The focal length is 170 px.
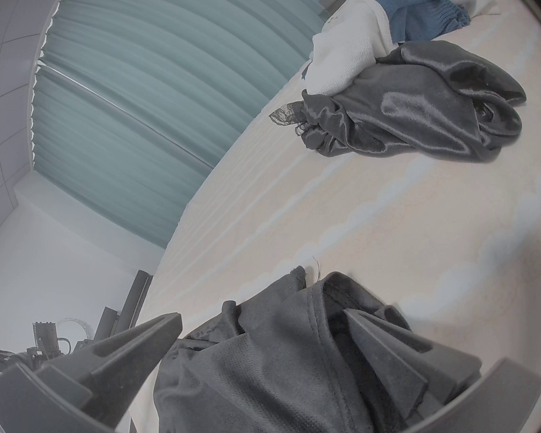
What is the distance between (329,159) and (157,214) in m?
2.281

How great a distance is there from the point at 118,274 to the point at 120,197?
1.169 meters

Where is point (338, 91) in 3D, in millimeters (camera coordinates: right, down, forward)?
(82, -148, 177)

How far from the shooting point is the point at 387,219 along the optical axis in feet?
0.360

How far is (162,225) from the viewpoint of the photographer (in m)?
2.062

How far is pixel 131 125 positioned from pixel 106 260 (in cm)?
189.4

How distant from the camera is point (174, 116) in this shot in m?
1.242

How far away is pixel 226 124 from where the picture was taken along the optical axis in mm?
1348

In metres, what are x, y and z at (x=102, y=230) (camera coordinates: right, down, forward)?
(-2.289, 0.155, 1.768)

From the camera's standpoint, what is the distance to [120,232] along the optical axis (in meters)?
1.961

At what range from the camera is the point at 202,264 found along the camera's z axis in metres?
0.348

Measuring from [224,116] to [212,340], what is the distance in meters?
1.524

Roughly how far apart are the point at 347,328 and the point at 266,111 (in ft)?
3.082

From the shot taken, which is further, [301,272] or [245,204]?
[245,204]

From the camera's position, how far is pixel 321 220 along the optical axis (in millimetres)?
160

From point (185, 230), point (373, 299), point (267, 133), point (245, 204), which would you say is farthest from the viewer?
point (185, 230)

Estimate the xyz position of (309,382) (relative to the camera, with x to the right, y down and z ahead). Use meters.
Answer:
(0.021, 0.082, 0.065)

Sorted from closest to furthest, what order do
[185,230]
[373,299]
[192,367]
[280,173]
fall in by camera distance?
[373,299], [192,367], [280,173], [185,230]

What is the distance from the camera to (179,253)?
620 mm

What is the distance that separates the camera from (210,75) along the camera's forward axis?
107.1cm

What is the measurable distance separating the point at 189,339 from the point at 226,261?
0.127 meters

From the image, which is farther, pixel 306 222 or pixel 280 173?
pixel 280 173

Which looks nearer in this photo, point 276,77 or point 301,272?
point 301,272
